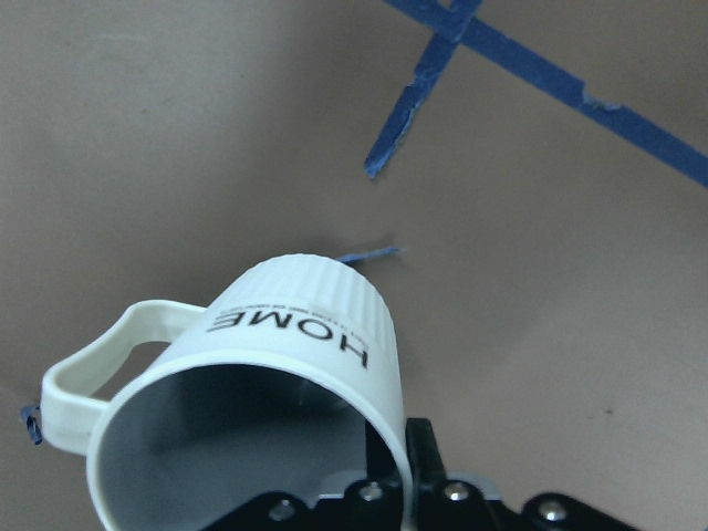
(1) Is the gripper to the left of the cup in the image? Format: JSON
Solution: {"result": false}
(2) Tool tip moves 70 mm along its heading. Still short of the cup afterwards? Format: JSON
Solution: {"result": false}
